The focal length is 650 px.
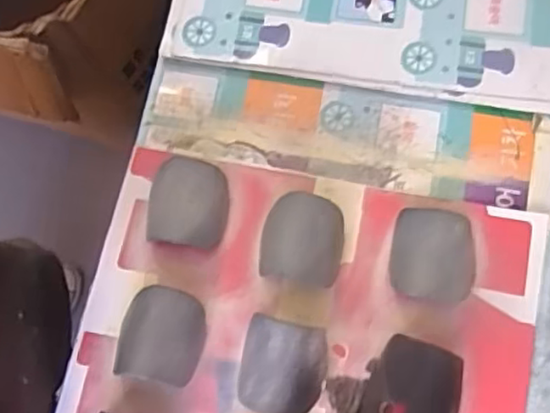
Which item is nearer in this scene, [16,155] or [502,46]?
[502,46]

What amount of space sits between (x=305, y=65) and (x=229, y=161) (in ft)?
0.473

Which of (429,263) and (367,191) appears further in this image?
(367,191)

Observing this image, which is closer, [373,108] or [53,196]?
[373,108]

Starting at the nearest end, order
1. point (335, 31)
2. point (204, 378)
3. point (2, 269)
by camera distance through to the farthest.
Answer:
point (2, 269) < point (204, 378) < point (335, 31)

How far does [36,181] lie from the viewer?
5.547 ft

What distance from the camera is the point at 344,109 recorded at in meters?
0.737

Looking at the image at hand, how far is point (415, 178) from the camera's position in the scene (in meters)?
0.708

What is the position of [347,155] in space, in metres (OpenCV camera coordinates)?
(0.081, -0.058, 0.723)

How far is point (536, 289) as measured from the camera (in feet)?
2.176

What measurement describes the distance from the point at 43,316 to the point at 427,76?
50.6cm

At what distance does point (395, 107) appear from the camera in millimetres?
732

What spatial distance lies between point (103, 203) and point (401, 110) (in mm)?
1083

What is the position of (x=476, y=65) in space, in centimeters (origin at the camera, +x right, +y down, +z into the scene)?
(23.2, -16.2, 73.4)

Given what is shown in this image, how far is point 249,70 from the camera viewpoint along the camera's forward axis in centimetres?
75.8

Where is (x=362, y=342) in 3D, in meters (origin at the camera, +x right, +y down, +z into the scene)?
(0.091, 0.140, 0.670)

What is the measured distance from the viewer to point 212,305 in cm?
69.9

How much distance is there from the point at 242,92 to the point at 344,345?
12.25 inches

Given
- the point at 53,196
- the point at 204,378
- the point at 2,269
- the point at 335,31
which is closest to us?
the point at 2,269

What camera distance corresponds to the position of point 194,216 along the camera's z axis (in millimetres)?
675

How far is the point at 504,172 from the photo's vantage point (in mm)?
704

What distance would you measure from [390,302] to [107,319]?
11.81 inches

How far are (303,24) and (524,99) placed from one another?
26.9 cm
